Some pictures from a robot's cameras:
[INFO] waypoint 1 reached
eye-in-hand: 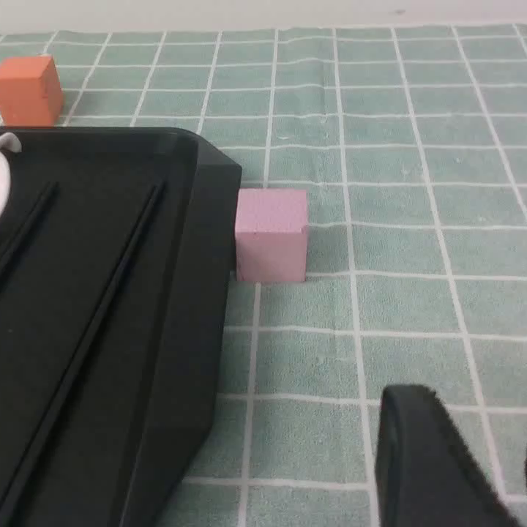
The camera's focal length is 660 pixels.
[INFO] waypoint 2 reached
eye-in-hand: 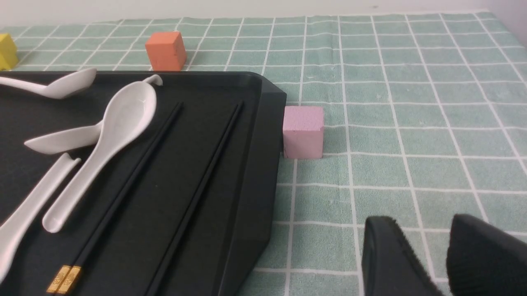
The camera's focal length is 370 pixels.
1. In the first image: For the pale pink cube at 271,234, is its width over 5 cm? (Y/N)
N
